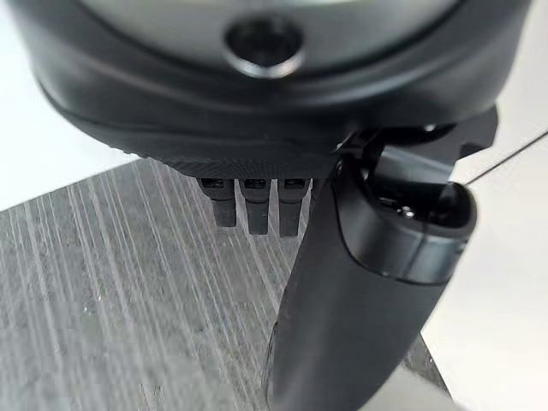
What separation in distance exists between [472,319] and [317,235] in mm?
449

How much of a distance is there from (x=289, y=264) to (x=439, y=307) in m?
0.289

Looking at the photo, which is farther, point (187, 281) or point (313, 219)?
point (187, 281)

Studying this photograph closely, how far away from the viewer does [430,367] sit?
0.537 meters

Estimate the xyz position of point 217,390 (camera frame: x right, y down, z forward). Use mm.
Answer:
(-129, 332, 494)

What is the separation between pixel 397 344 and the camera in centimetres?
7.2

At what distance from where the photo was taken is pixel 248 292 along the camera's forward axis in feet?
1.750

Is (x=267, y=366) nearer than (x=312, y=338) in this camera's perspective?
No

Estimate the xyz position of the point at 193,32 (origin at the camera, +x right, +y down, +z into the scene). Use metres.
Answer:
(-0.016, -0.031, 0.044)

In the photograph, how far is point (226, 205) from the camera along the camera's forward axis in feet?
0.446

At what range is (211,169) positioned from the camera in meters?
0.082

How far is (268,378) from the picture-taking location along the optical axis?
10.9cm

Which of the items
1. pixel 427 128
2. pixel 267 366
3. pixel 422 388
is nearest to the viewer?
pixel 427 128

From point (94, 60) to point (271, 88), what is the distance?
0.105 feet

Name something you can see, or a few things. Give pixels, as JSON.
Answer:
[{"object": "grey floor", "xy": [104, 325]}]

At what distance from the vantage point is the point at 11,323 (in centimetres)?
49.9

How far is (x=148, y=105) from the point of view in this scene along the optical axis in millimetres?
53

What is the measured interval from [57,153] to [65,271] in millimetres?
237
